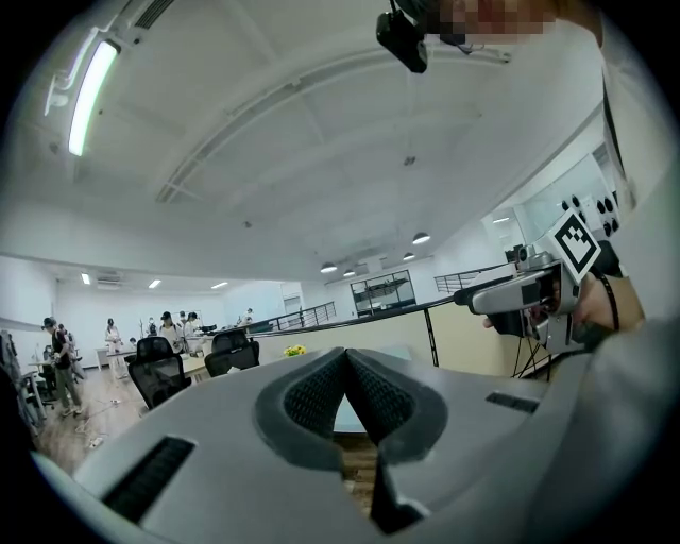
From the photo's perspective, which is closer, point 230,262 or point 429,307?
point 429,307

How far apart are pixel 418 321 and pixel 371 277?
619.6cm

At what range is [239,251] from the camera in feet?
11.485

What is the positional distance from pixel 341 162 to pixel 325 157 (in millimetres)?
317

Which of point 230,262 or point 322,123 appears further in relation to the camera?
point 230,262

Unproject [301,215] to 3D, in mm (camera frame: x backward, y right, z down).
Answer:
(-3894, -1047, -1424)

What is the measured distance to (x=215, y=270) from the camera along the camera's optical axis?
282.4 cm

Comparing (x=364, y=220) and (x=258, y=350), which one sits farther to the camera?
(x=364, y=220)

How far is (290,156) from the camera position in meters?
2.294

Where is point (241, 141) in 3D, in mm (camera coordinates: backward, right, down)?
(-1739, -1472, -1894)

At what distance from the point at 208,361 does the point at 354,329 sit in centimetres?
123.3

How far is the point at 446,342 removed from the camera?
3.715 feet

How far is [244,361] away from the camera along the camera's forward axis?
120.7cm

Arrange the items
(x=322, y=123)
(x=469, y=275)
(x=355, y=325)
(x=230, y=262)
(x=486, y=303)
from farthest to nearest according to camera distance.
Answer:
(x=469, y=275), (x=230, y=262), (x=322, y=123), (x=355, y=325), (x=486, y=303)

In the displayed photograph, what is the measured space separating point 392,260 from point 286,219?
5.191m

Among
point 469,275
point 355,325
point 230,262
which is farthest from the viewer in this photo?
point 469,275

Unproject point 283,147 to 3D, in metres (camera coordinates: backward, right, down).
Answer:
(-2.075, -0.932, -1.954)

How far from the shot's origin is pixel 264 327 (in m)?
4.188

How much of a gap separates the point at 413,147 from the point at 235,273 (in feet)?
14.984

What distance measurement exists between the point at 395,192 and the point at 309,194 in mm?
2063

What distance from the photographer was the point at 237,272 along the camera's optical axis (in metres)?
3.375

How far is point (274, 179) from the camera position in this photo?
265.1 cm

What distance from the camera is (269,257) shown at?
4506mm
